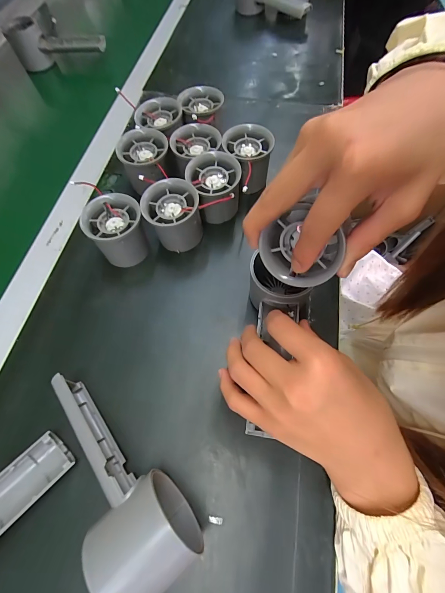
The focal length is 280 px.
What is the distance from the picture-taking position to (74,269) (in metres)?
0.30

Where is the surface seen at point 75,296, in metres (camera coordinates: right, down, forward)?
(-0.151, 0.000, 0.290)

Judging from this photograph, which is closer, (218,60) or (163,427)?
(163,427)

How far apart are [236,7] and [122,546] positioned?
2.630 feet

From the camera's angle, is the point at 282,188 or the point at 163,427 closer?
the point at 282,188

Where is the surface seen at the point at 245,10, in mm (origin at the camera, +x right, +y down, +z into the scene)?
(43, -547, 540)

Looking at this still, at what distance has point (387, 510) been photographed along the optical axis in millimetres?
168

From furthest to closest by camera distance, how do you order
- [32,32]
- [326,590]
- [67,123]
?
1. [67,123]
2. [32,32]
3. [326,590]

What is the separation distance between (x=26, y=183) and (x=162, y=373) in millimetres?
681

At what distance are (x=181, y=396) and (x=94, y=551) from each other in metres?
0.11

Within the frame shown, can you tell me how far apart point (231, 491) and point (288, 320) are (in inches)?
5.48

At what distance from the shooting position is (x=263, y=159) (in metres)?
0.30

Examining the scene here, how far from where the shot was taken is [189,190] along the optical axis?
0.28m

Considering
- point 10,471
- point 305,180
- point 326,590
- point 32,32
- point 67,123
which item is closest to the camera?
point 305,180

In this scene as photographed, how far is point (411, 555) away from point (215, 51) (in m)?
0.66

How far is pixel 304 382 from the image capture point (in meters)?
0.16

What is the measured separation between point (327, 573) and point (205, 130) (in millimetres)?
410

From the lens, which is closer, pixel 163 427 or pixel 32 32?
pixel 163 427

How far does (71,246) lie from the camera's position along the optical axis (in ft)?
1.03

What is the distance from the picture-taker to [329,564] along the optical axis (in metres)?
0.19

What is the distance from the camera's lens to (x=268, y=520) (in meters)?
0.21

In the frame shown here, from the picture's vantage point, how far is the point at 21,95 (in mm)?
531

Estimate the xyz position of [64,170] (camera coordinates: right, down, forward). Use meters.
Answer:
(-0.378, -0.301, 0.676)
